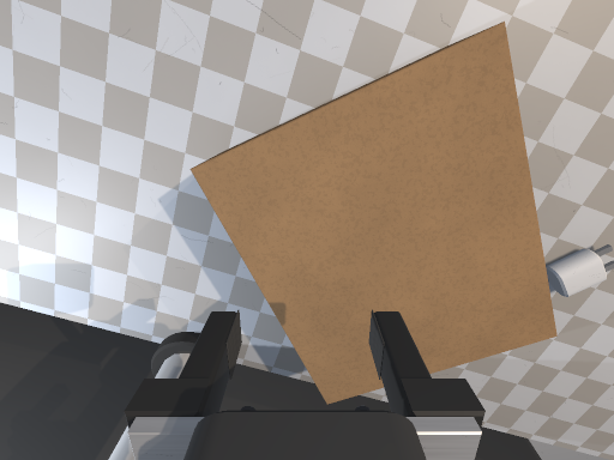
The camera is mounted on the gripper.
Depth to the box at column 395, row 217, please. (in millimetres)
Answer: It's roughly 222 millimetres from the lens.
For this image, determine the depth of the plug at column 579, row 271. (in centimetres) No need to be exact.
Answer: The depth is 31 centimetres.
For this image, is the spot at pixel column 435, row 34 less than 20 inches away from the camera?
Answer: Yep.
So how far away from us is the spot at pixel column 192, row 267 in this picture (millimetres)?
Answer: The spot at pixel column 192, row 267 sits about 338 millimetres away.
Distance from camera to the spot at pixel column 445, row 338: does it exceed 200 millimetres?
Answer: Yep.
